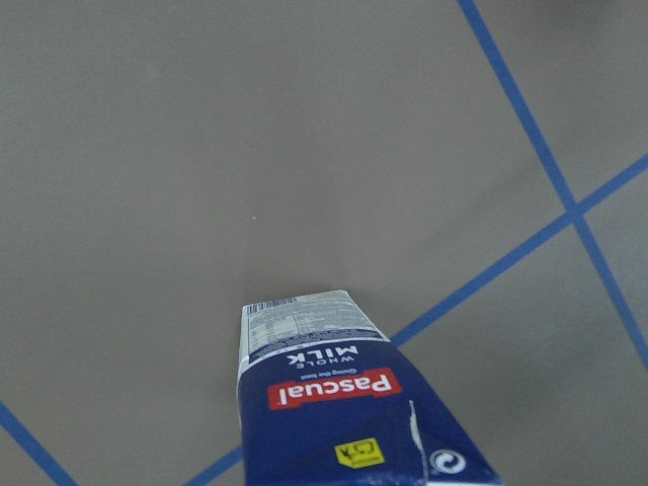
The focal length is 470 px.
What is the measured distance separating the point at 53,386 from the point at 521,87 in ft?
1.210

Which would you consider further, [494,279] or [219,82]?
[494,279]

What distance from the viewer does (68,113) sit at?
27.6cm

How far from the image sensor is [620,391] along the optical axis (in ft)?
1.263

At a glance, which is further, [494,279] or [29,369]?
[494,279]

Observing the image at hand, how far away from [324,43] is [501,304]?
0.729ft

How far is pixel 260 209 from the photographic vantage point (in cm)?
30.4

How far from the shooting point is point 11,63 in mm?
265

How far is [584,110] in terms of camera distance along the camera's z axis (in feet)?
1.125

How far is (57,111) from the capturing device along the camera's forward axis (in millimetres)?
274

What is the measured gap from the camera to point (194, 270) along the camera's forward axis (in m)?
0.302

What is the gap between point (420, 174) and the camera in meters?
0.323

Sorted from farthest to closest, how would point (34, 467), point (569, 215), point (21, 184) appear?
point (569, 215) > point (34, 467) > point (21, 184)

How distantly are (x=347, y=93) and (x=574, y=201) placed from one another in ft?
0.623

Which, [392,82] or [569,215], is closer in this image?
[392,82]

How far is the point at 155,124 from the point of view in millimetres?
286

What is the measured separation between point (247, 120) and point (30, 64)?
0.125m

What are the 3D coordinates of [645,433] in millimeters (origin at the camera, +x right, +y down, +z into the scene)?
(272, 160, 397)

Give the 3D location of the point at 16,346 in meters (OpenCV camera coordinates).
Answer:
(-0.188, 0.062, 0.287)

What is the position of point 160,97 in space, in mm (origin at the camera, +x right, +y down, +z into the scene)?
(-99, -89, 284)

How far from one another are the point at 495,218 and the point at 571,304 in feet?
0.315

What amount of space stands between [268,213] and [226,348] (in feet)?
0.311

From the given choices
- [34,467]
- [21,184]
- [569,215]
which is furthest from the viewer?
[569,215]
